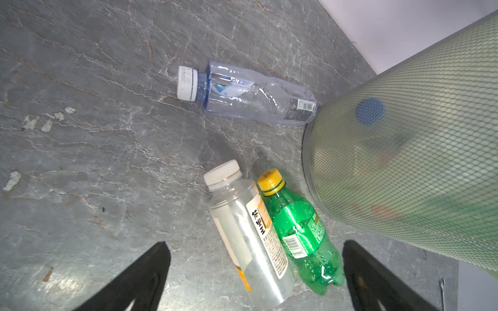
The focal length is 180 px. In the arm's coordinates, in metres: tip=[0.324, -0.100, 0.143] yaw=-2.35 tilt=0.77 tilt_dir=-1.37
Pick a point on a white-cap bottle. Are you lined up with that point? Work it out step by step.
White-cap bottle: at (237, 209)
Where the gripper would land if lowered straight down: (197, 215)
Gap right in the image ≈ 0.026 m
Gap up in the image ≈ 0.012 m
Image right, in the arm's axes = (cos(yaw), sin(yaw)) = (cos(-2.35), sin(-2.35)) = (-0.703, -0.711)
Image up, in the arm's axes = (-sin(yaw), cos(yaw)) = (0.711, -0.703)
Move = gap right · image right + gap up · image up = 0.026 · (-0.703, -0.711) + 0.012 · (0.711, -0.703) = (-0.010, -0.027) m
Target = tip + move = (0.324, -0.100) + (-0.010, -0.027) = (0.314, -0.127) m
Length of the move = √((-0.010)² + (-0.027)²) = 0.029 m
Lined up (within 0.02 m)? 0.029 ≥ 0.02, so no
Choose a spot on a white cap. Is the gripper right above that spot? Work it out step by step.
White cap: at (187, 73)
Where the gripper would land if lowered straight down: (197, 215)
Gap right in the image ≈ -0.025 m
Gap up in the image ≈ 0.138 m
Image right, in the arm's axes = (cos(yaw), sin(yaw)) = (cos(-2.35), sin(-2.35)) = (-0.703, -0.711)
Image up, in the arm's axes = (-sin(yaw), cos(yaw)) = (0.711, -0.703)
Move = gap right · image right + gap up · image up = -0.025 · (-0.703, -0.711) + 0.138 · (0.711, -0.703) = (0.116, -0.079) m
Target = tip + move = (0.324, -0.100) + (0.116, -0.079) = (0.440, -0.179) m
Length of the move = √(0.116² + (-0.079)²) = 0.140 m
Lined up (within 0.02 m)? 0.140 ≥ 0.02, so no
